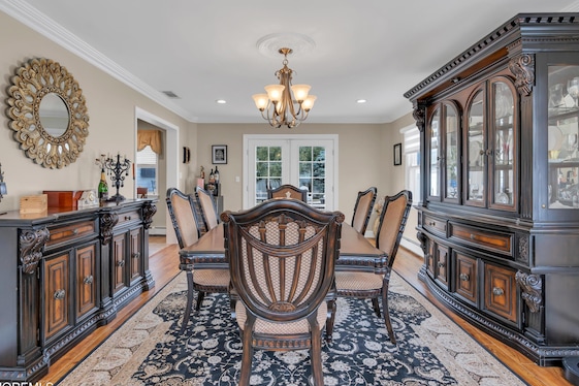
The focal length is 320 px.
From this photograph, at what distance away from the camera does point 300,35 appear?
8.72ft

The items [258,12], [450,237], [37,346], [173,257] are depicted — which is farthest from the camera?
[173,257]

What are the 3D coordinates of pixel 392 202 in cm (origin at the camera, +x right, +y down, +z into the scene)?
(79, 7, 250)

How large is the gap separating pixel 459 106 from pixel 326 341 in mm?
2358

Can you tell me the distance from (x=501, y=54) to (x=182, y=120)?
485 centimetres

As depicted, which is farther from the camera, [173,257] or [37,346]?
[173,257]

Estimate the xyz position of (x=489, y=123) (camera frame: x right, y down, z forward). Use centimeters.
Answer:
(158, -55, 259)

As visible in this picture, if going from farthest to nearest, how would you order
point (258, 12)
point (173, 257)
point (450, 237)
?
point (173, 257)
point (450, 237)
point (258, 12)

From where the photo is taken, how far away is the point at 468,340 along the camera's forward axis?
7.86 ft

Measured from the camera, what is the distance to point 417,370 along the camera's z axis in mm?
2012

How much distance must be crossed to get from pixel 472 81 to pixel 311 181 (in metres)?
3.93

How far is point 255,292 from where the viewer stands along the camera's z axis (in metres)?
1.55

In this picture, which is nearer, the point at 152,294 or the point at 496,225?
the point at 496,225

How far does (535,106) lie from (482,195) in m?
0.82

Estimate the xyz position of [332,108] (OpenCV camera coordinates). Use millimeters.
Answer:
(733, -1437, 5518)

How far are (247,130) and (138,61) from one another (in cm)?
323

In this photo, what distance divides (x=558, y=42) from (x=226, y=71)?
9.39ft

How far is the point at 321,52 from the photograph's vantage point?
3014 mm

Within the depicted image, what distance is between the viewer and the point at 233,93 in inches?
177

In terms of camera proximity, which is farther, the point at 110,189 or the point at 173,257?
the point at 173,257

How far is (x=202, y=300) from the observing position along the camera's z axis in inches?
119

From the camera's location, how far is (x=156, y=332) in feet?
8.00

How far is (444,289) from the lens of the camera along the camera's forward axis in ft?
10.2
